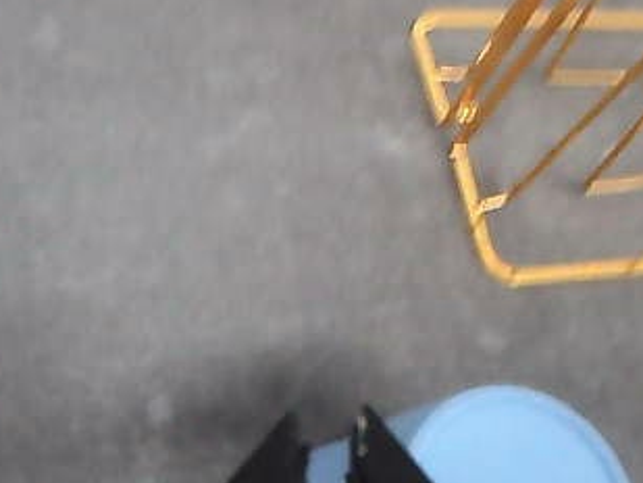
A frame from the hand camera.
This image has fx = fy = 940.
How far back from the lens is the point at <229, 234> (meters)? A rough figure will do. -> 0.35 meters.
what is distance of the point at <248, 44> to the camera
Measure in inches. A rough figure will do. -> 15 inches.
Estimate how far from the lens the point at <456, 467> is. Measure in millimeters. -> 213 millimeters.
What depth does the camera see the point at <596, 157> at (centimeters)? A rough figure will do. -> 41 centimeters.
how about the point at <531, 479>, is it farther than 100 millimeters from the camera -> Yes.
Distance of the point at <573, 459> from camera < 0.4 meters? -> Yes.
